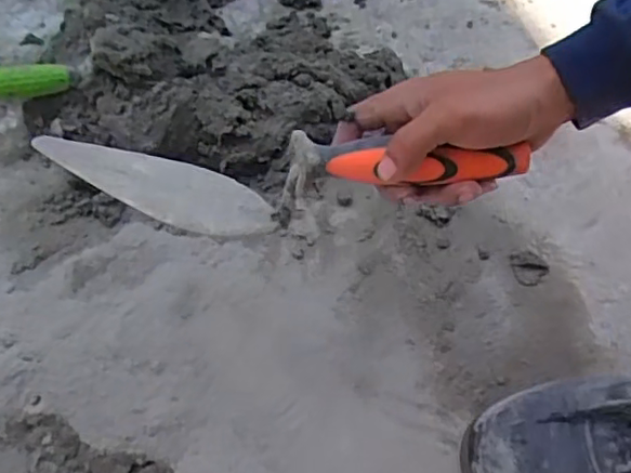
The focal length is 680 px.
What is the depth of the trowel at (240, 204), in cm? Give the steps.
Edges: (55, 163), (532, 150)
Actual size ≈ 30.5 cm
Apparent size = sqrt((532 - 55)^2 + (163 - 150)^2) = 477 px
Depth = focal length * actual size / apparent size = 680 * 30.5 / 477 = 43.5 cm
